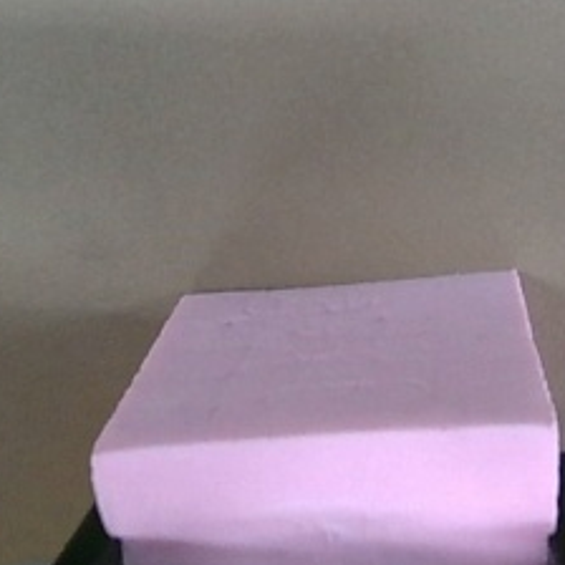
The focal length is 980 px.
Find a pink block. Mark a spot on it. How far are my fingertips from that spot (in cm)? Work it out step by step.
Where the fingertips would meet: pixel (348, 498), depth ≈ 16.4 cm
Pink block: pixel (324, 465), depth ≈ 12.3 cm
Ahead = object depth − fingertip depth = 12.3 − 16.4 = -4.1 cm
Right of the fingertips ≈ 0.0 cm
Down from the fingertips ≈ -1.9 cm
Total distance = √(ahead² + right² + down²) = √((-4.1)² + 0.0² + (-1.9)²) = 4.5 cm
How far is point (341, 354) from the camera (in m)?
0.147
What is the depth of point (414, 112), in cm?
17.1
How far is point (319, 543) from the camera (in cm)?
12.4
